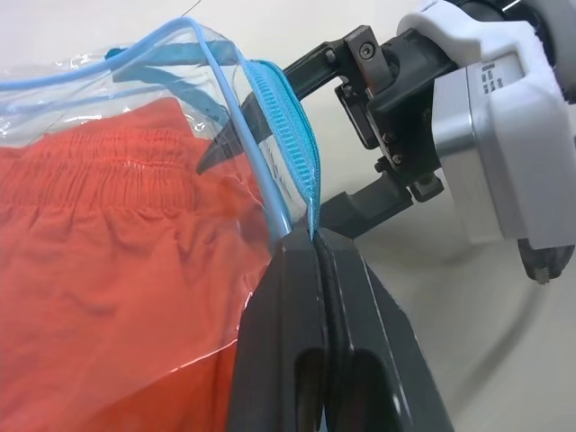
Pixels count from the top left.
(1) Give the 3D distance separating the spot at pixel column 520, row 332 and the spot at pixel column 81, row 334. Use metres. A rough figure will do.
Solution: 0.19 metres
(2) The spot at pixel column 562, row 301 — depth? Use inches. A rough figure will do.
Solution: 6 inches
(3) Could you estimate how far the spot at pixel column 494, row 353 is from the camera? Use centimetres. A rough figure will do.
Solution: 15 centimetres
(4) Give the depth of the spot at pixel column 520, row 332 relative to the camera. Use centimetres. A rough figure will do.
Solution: 16 centimetres
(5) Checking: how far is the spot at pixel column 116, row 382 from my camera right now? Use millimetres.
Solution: 129 millimetres
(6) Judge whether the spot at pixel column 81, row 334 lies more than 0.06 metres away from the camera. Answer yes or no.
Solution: yes
